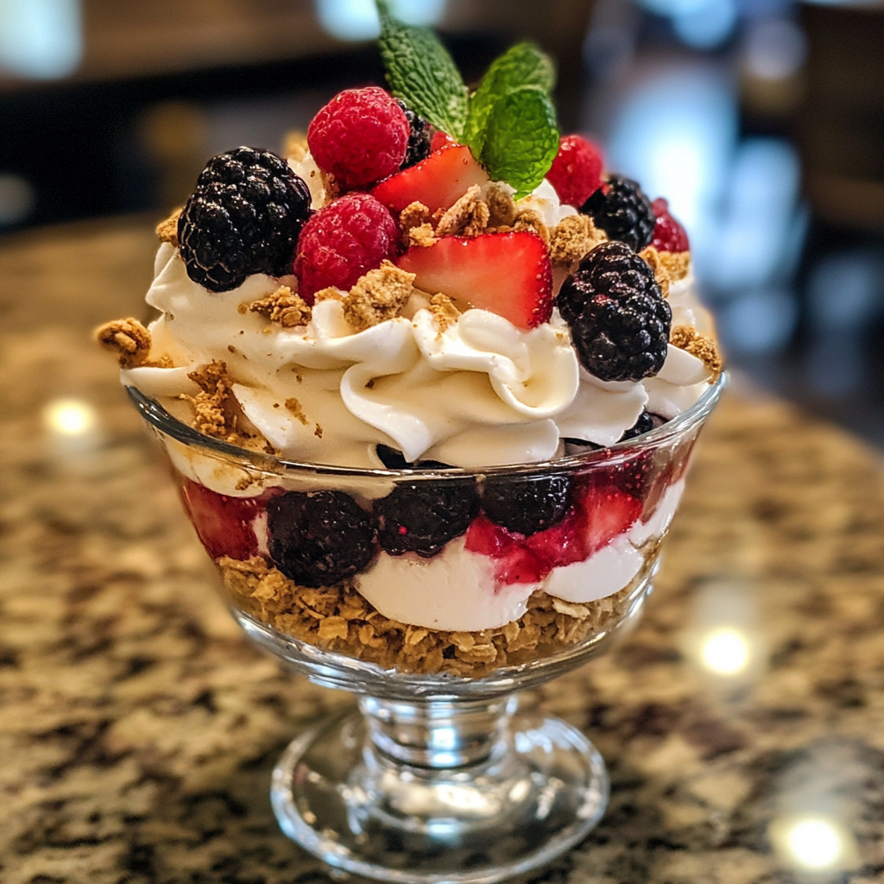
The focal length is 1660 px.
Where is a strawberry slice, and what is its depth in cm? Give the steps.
Location: (489, 273)
Edge pixels: (402, 255), (551, 287)
Size in pixels = sqrt((551 - 402)^2 + (287 - 255)^2) = 152 px
Physical size ≈ 2.7 cm
Distance = focal length * physical size / size in pixels = 1660 * 2.7 / 152 = 29.5 cm
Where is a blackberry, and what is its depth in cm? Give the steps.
Location: (242, 218)
Edge pixels: (200, 284), (280, 160)
Size in pixels = sqrt((280 - 200)^2 + (284 - 160)^2) = 148 px
Physical size ≈ 2.6 cm
Distance = focal length * physical size / size in pixels = 1660 * 2.6 / 148 = 29.2 cm
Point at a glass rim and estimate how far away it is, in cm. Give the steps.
Location: (448, 474)
Edge pixels: (152, 426), (709, 412)
Size in pixels = sqrt((709 - 152)^2 + (426 - 412)^2) = 557 px
Physical size ≈ 9.7 cm
Distance = focal length * physical size / size in pixels = 1660 * 9.7 / 557 = 28.9 cm
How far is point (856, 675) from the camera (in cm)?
37.8
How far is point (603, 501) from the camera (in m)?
0.291
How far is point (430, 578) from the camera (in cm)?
28.6
